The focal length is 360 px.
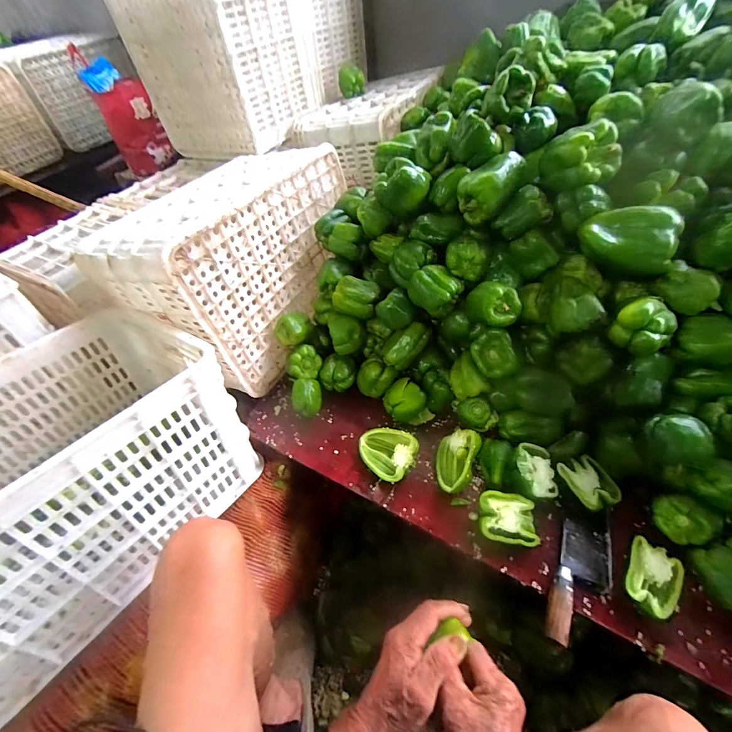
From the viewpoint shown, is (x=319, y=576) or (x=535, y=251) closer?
(x=535, y=251)

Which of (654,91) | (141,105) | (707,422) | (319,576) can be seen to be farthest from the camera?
(141,105)

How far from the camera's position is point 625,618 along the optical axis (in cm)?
47.3

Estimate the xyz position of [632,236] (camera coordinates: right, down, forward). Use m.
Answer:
(0.373, -0.181, 0.504)

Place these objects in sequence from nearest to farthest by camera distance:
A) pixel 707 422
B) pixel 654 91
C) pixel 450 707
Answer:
pixel 450 707, pixel 707 422, pixel 654 91

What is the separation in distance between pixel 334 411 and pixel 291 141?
794mm

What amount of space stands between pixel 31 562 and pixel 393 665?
1.386ft

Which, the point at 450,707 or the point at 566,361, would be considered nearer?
the point at 450,707

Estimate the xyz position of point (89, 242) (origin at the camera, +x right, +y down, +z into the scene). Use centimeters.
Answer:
(-52.4, -23.4, 68.3)

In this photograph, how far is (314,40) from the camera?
982mm

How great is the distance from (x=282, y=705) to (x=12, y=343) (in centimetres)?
76.9

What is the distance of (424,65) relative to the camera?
115.6 cm

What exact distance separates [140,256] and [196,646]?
0.529m

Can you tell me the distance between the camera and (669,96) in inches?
20.54

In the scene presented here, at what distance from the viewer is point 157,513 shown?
1.739ft

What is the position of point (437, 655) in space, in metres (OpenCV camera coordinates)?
(0.071, 0.287, 0.357)

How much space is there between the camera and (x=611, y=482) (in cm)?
54.2

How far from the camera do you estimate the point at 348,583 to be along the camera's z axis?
2.371ft

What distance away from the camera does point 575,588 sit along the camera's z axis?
498mm

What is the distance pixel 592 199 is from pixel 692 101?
0.533ft

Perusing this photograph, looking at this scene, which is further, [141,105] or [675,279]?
[141,105]

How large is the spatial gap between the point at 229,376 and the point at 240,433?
13.3cm

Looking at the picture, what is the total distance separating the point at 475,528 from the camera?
21.67 inches
